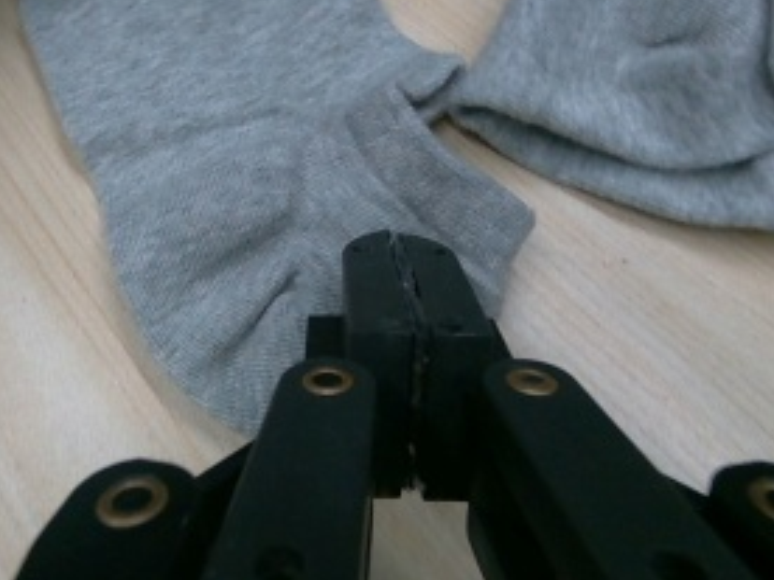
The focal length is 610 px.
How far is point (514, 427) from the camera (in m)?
0.061
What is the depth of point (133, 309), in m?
0.104
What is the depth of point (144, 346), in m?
0.108
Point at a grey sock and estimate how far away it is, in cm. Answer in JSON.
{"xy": [245, 85], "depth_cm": 13.3}
